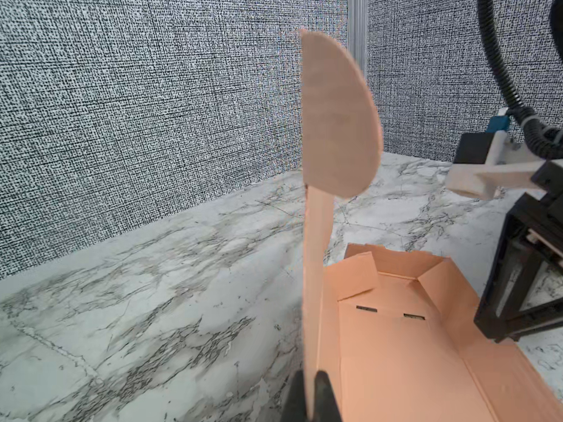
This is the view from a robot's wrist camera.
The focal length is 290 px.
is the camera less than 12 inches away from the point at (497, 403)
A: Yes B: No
A
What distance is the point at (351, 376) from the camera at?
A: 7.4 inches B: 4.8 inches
A
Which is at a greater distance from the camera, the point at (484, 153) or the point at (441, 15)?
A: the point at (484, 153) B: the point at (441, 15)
B
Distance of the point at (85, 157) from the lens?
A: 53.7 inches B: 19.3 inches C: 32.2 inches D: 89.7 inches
B
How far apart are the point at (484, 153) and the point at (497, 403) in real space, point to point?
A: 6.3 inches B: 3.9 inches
A
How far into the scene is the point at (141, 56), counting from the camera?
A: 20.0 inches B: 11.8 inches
A
